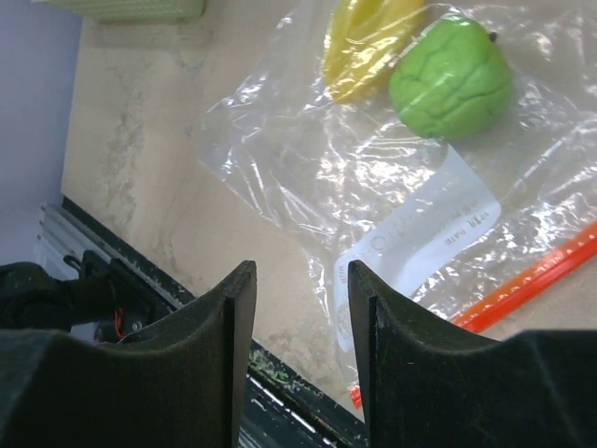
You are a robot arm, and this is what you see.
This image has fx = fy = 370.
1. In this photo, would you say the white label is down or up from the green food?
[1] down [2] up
[1] down
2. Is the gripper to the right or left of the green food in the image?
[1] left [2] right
[1] left
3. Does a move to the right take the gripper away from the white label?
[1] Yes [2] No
[2] No
